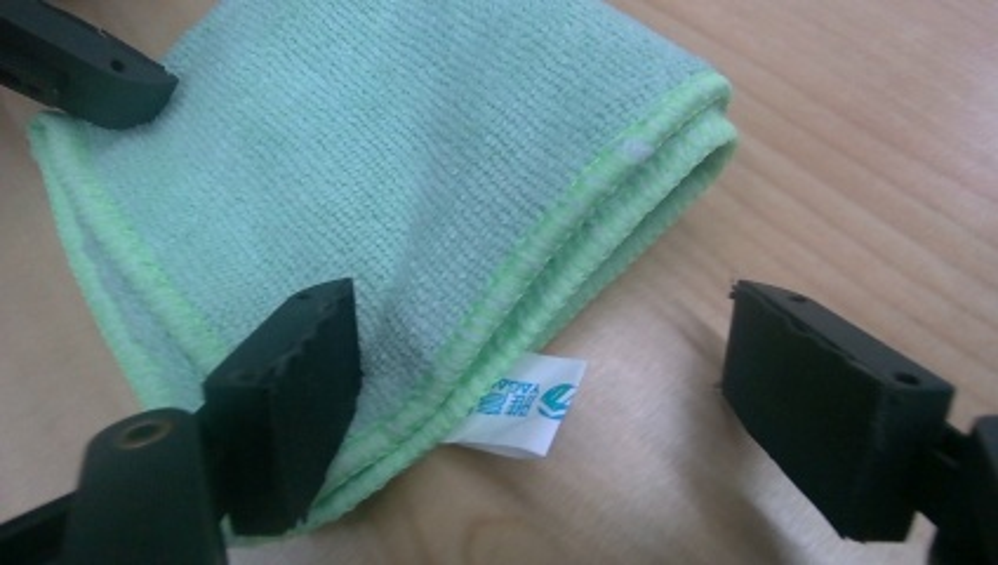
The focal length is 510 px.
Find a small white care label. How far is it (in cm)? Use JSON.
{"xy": [511, 424], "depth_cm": 9.1}
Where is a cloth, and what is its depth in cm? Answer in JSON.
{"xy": [448, 149], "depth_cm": 9.1}
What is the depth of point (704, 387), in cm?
10.4
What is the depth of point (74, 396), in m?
0.11
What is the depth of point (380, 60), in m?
0.10
